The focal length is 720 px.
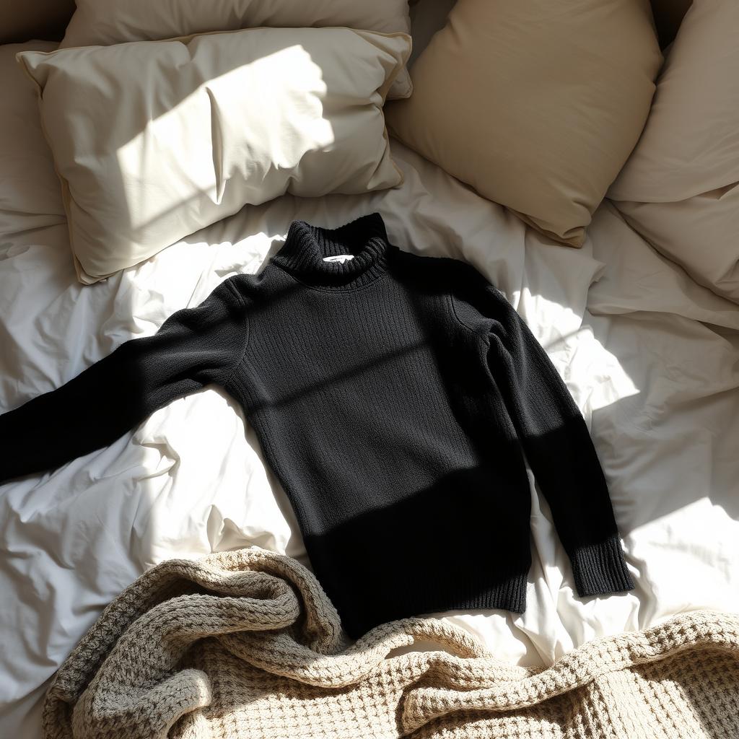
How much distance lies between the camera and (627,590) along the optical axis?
4.00 feet

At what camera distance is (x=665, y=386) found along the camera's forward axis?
134cm

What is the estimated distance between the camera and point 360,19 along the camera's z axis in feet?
4.95

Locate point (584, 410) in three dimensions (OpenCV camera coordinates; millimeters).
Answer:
(401, 78, 1348)

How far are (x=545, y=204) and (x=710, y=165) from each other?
305mm

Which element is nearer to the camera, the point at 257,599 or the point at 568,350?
the point at 257,599

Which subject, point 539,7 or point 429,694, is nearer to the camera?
point 429,694

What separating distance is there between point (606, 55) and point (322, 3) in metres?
0.58

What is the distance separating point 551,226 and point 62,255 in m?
0.98

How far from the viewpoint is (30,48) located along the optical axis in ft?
5.12

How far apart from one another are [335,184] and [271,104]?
206mm

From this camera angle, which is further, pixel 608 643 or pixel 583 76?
pixel 583 76

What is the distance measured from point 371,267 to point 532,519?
0.57 m

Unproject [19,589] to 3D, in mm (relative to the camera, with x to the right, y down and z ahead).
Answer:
(-567, 356, 1167)

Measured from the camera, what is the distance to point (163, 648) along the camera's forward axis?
114cm

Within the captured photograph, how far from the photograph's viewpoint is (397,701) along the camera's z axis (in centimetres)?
117

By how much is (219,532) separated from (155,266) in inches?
21.5

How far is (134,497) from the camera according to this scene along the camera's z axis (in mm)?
1223

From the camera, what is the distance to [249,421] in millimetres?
1342

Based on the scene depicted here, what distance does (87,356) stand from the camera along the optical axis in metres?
1.35

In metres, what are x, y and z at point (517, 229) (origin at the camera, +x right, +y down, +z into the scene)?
(0.31, -0.29, 1.50)
